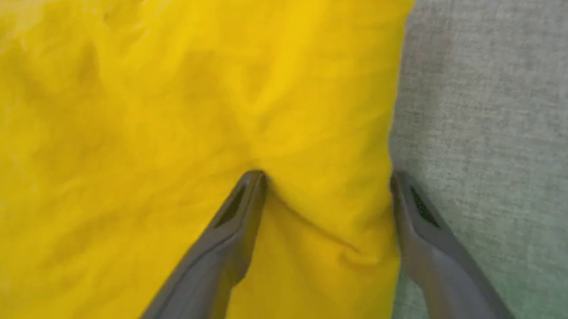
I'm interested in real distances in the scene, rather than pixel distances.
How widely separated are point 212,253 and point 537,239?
0.269ft

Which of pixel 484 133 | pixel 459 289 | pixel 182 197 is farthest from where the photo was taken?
pixel 182 197

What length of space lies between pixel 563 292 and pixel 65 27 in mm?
167

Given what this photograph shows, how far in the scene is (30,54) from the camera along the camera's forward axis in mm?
119

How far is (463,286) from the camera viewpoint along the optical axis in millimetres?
64

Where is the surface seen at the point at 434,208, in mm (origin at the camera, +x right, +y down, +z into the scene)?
(38, 13, 83)

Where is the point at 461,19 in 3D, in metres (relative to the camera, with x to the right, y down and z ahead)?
(0.052, -0.041, 0.091)

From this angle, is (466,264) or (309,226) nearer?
(466,264)

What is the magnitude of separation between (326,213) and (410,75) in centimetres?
4.7

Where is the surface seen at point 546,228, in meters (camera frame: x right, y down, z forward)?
(0.069, 0.019, 0.082)

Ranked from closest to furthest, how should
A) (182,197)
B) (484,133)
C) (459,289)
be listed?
(459,289), (484,133), (182,197)

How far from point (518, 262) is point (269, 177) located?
0.235 feet

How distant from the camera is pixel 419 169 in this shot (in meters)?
0.094

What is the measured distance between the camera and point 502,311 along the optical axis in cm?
5.9

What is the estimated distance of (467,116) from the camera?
0.292ft

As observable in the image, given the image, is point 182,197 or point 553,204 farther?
point 182,197

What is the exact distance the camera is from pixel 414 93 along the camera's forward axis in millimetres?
95

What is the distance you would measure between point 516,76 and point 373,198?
0.172 ft

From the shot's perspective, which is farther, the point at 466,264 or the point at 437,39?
the point at 437,39

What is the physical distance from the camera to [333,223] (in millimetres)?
90

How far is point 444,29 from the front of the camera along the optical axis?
9.3cm

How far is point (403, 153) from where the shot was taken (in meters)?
0.095

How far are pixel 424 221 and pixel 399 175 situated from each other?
1.7 cm
